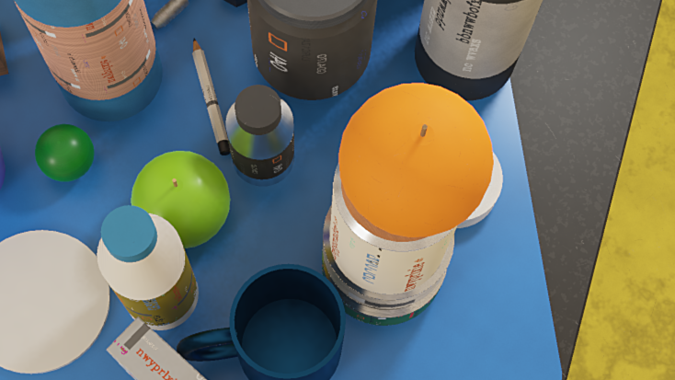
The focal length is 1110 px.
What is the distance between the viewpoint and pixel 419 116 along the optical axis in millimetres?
541

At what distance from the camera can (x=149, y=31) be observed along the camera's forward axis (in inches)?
29.59

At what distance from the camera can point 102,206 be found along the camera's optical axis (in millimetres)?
786

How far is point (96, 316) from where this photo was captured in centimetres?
75.7

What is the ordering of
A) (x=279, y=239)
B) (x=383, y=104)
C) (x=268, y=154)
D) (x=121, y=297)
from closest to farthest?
(x=383, y=104)
(x=121, y=297)
(x=268, y=154)
(x=279, y=239)

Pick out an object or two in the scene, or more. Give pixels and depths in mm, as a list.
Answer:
- bottle (147, 267): 641 mm
- ball (64, 153): 757 mm

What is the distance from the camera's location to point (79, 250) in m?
0.771

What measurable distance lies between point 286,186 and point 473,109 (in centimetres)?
25.8

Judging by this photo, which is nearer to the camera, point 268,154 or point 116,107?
point 268,154

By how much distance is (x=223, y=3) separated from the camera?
840mm

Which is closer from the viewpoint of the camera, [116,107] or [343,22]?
[343,22]

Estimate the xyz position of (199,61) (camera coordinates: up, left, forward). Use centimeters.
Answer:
(9.5, 10.2, 81.5)

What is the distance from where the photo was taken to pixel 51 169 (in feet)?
2.498

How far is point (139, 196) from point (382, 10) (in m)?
0.242

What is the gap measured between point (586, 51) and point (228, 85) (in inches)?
10.65

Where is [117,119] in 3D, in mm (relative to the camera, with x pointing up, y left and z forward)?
(51, 160, 804)

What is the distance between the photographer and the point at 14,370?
0.744 metres

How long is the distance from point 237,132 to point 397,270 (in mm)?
158
